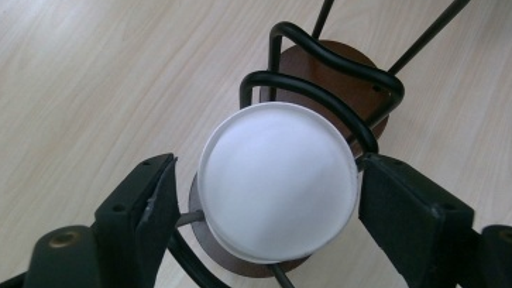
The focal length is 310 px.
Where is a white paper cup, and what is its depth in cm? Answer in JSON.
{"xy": [278, 184], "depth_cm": 11.2}
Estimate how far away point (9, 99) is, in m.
0.27
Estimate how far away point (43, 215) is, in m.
0.24
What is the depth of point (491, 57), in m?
0.27
